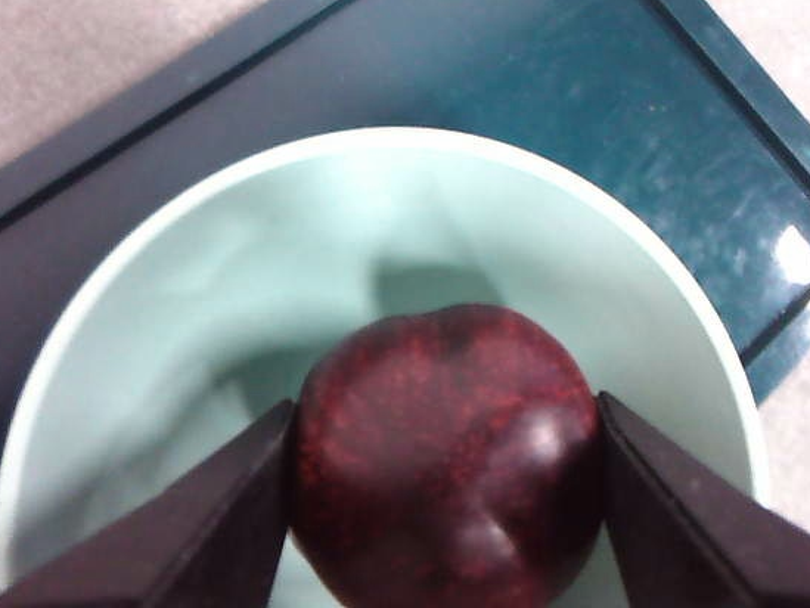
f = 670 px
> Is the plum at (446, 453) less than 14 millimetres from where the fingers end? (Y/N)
N.
